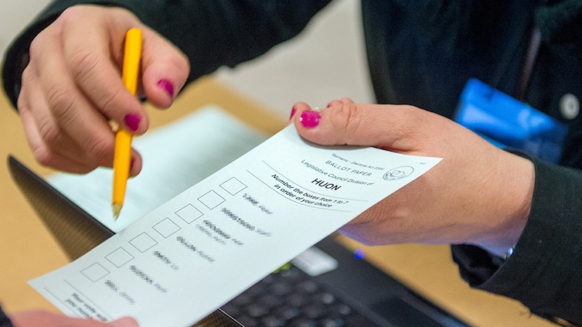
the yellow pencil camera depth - 600 millimeters
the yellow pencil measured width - 8 millimeters
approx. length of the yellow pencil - 104 millimeters
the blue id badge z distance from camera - 739 millimeters
